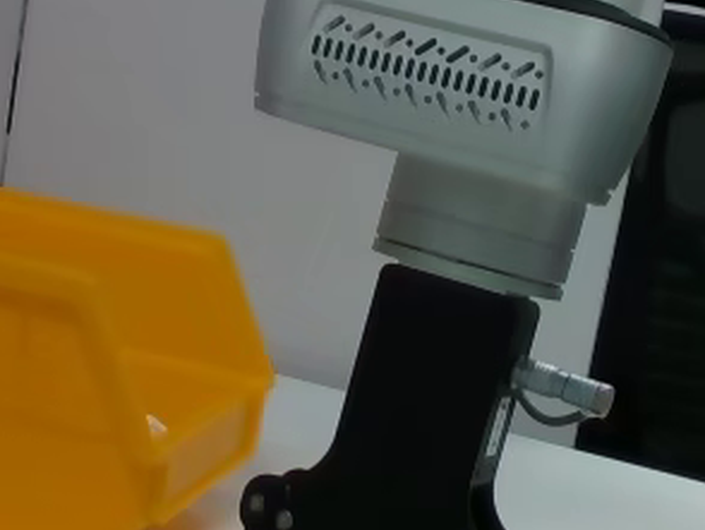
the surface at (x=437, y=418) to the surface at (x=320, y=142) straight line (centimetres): 54.0
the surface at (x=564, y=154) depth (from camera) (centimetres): 36.0
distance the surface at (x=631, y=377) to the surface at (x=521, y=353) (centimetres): 157.7
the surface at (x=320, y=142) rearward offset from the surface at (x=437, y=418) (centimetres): 52.5
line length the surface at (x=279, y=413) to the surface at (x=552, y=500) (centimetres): 16.9
